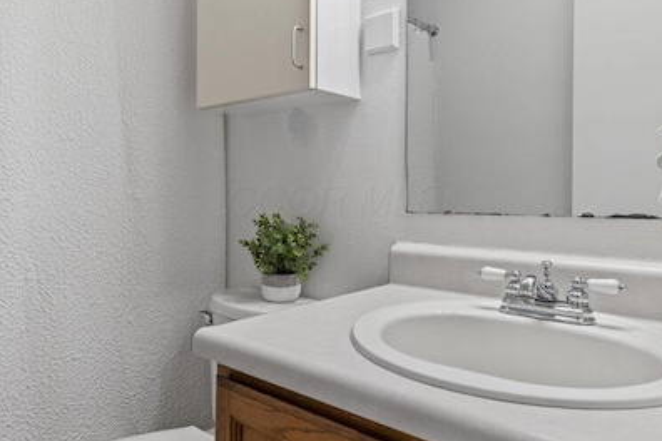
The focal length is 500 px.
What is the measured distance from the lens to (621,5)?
897 millimetres

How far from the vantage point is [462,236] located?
110cm

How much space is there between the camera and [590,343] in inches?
30.6

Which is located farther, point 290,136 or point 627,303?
point 290,136

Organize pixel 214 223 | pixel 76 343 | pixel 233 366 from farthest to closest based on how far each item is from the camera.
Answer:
pixel 214 223, pixel 76 343, pixel 233 366

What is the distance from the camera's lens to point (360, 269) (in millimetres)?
1272

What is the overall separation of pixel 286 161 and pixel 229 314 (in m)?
0.46

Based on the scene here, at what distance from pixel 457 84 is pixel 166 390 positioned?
46.2 inches

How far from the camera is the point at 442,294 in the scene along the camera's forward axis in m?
1.05

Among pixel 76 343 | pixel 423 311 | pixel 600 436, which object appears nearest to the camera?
pixel 600 436

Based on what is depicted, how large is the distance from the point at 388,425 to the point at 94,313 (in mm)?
1018

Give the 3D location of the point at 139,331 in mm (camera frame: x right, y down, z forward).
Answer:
(-537, 310, 1412)

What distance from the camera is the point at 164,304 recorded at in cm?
146

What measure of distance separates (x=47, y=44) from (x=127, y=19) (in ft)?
0.76

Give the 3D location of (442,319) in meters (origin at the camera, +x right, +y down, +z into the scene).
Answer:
(0.20, 0.18, 0.89)

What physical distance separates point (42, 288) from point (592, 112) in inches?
50.8

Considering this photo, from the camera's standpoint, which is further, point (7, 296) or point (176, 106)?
point (176, 106)

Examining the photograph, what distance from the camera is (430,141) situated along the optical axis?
1.15 m

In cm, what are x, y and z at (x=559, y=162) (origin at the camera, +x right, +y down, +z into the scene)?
(45, -12, 97)

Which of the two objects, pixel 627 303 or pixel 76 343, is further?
pixel 76 343

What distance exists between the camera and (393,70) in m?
1.18

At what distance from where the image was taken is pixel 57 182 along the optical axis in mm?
1233

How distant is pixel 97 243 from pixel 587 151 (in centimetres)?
118
